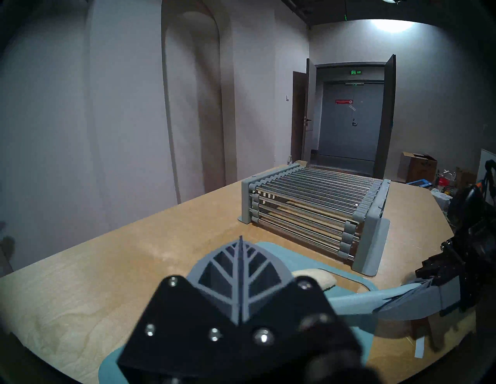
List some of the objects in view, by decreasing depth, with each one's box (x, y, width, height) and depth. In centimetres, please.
1. gray door: [319, 83, 65, 87]; 480.4 cm
2. gray door: [301, 58, 16, 103]; 321.0 cm
3. gray door: [373, 54, 23, 124]; 249.8 cm
4. cardboard box: [397, 152, 40, 31]; 246.7 cm
5. metal dish rack: [240, 164, 150, 112]; 25.0 cm

